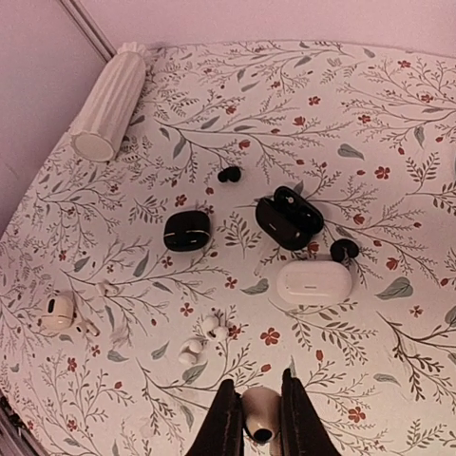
Q: Determine the length of the closed white case located at (314, 282). In cm, please.
A: 6.6 cm.
Q: Looking at the picture, what's the actual width of the closed white case located at (314, 282) (cm)?
A: 3.8 cm.
Q: what is distance of the small white earbud located at (258, 408) to the camera
In cm, please.
A: 7.4 cm.
Q: closer to camera: the closed black case located at (186, 230) or the closed white case located at (314, 282)?
A: The closed white case.
Q: When you look at this photo, can you tell me which of the two, the ribbed white cylinder located at (109, 104) or the open black case located at (288, 218), is positioned farther away from the camera that took it?
A: The ribbed white cylinder.
